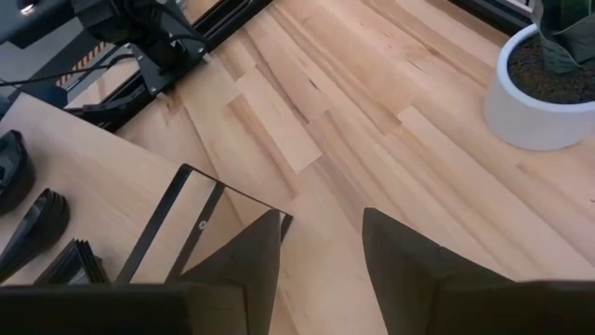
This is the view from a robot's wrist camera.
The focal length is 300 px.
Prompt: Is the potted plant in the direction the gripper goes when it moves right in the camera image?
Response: yes

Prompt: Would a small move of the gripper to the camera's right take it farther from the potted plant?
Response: no

